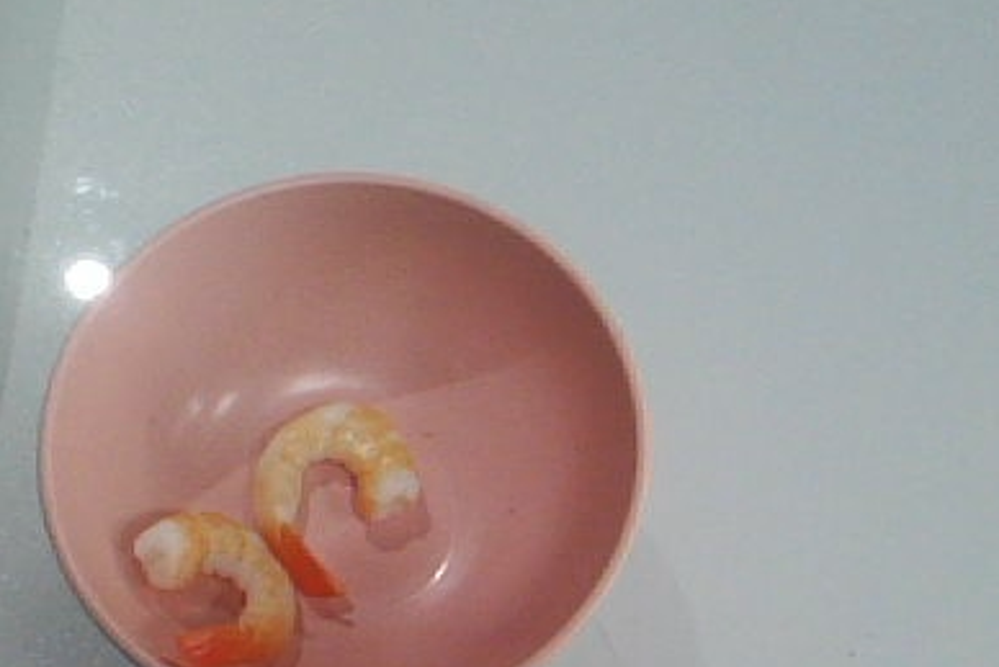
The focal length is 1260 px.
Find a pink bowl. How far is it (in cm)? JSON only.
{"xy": [392, 294], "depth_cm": 32.6}
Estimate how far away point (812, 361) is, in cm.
35.5
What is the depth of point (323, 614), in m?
0.320
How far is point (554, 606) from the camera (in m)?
0.284
